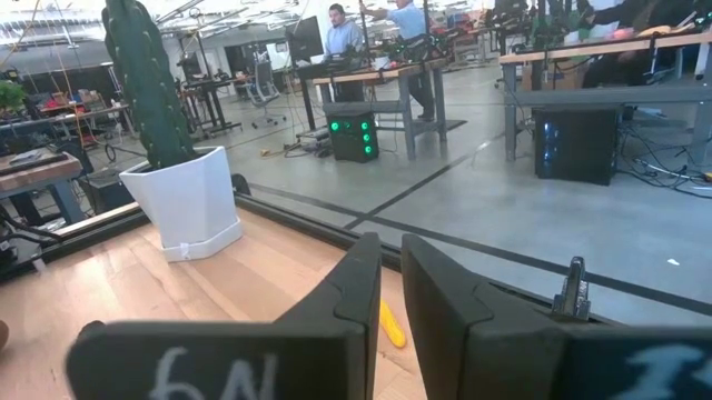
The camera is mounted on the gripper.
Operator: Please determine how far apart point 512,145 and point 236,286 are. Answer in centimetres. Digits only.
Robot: 305.6
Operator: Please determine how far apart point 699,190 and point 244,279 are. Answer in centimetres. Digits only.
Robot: 273.3
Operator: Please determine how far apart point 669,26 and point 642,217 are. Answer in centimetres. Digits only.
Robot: 110.8
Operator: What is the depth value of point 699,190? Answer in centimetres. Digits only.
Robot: 210.5
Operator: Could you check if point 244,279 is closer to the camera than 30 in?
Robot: Yes
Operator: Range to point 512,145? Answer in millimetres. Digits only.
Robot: 3057
